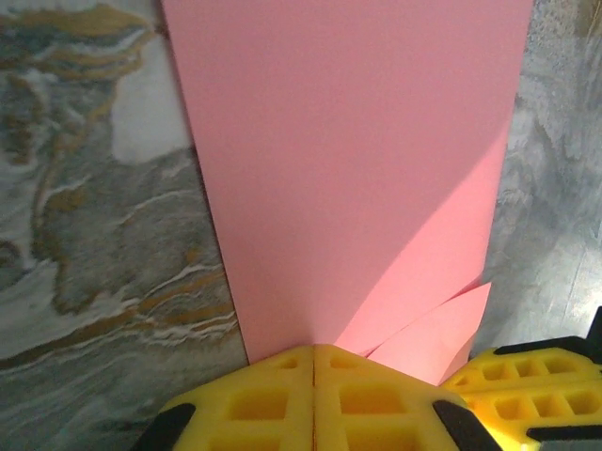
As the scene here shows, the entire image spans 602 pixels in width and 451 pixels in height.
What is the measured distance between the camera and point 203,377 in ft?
0.241

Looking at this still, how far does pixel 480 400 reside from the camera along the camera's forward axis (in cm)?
14.3

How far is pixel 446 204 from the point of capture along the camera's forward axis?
0.117m

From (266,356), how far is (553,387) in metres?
0.119

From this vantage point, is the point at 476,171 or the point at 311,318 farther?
the point at 476,171

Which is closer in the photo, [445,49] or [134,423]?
[134,423]

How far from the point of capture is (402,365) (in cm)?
12.9

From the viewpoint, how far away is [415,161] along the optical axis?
0.327ft

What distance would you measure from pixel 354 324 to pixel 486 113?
81mm

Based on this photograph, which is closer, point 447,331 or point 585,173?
point 447,331

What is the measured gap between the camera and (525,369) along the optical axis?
156 mm

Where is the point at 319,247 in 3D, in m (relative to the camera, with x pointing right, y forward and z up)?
(0.003, 0.084, -0.005)

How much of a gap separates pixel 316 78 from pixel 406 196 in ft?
0.148

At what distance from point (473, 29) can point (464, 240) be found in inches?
2.71

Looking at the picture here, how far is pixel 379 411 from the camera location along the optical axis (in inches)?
2.87

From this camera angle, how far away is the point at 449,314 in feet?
0.469

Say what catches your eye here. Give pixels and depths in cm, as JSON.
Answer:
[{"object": "paper plane", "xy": [357, 160], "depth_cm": 8.4}, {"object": "grey marble tabletop", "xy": [94, 235], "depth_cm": 5.3}]

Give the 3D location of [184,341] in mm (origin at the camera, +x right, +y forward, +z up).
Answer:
(-22, 68, -21)
